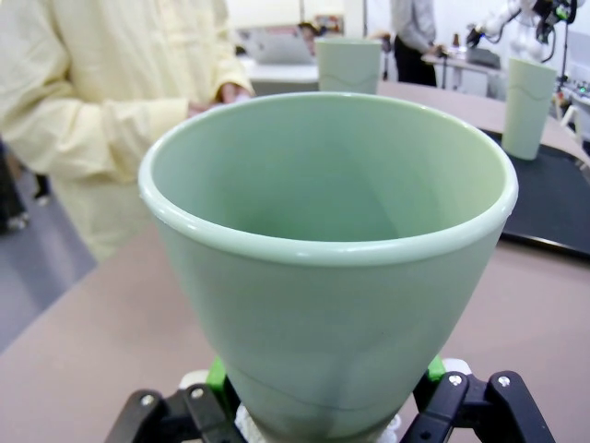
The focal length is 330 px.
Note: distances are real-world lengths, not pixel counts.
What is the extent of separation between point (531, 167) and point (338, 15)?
4686mm

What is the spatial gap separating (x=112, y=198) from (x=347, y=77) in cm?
40.8

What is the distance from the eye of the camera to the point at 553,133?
23.30 inches

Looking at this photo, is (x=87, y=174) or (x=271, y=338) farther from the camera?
(x=87, y=174)

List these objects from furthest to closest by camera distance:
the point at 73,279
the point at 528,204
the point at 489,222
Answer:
the point at 73,279, the point at 528,204, the point at 489,222

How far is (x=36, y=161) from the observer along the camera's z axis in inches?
14.93

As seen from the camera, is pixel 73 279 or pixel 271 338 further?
pixel 73 279

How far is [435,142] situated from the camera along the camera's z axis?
9.3 cm

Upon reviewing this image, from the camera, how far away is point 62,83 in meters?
0.372

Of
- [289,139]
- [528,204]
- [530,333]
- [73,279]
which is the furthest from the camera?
[73,279]

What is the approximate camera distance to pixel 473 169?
8.2 cm

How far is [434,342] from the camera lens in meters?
0.071

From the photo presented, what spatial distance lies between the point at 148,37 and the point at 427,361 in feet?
1.784

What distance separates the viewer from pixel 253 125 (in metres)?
0.101

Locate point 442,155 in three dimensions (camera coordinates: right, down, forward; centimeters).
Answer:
(4.2, -2.5, 9.2)

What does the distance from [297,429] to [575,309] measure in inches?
10.79

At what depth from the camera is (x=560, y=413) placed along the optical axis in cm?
15.1

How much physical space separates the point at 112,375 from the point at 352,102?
21.8 cm

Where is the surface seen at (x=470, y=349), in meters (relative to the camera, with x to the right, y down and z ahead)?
(0.118, 0.076, 0.203)

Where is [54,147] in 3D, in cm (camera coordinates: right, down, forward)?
(-34.9, -13.0, 37.1)

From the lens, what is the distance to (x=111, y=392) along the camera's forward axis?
17.9 cm

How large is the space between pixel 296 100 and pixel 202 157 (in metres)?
0.037
